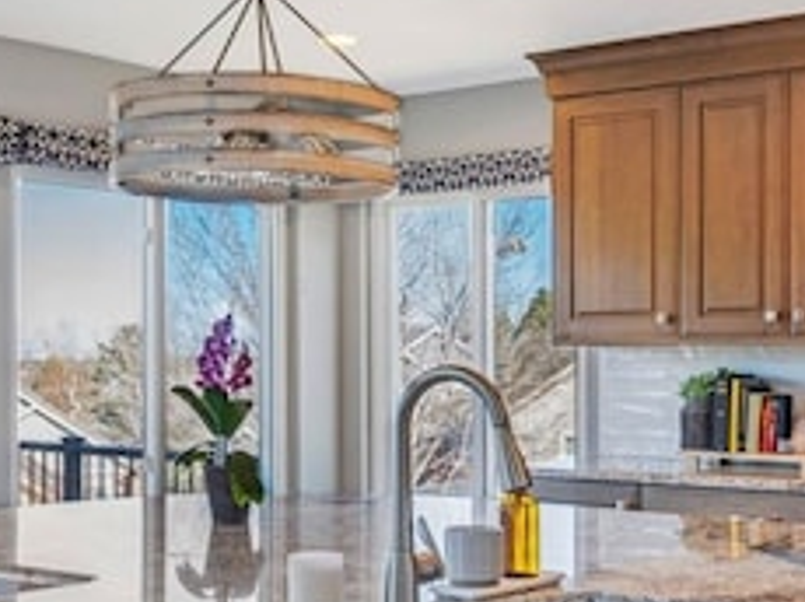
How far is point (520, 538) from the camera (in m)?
2.553
